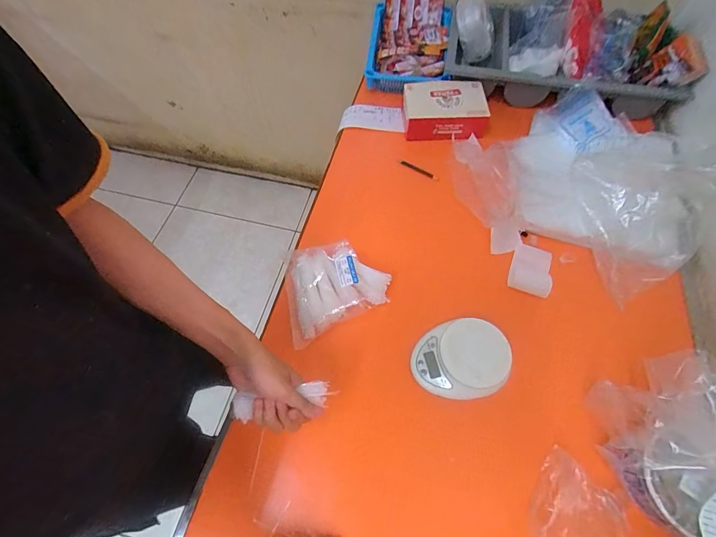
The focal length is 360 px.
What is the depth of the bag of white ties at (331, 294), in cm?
60.2
